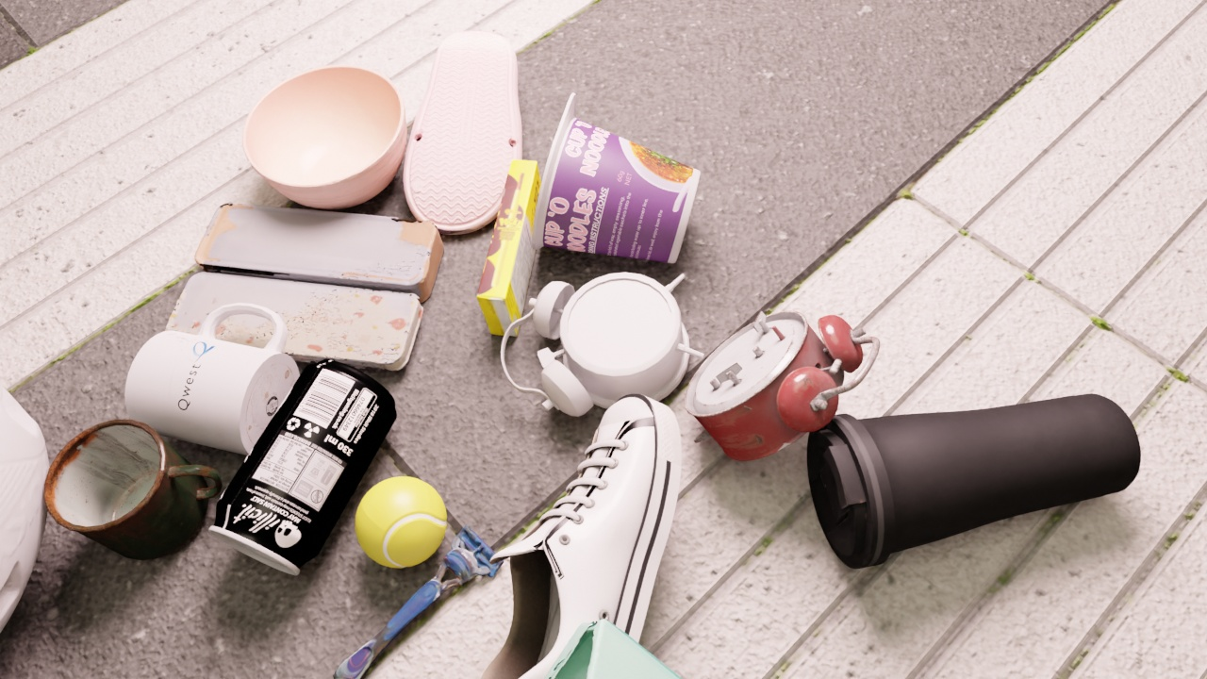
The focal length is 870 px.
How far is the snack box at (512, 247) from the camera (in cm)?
75.2
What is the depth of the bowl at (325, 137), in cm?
81.1
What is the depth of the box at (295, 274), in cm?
76.0
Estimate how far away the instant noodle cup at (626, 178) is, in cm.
74.4
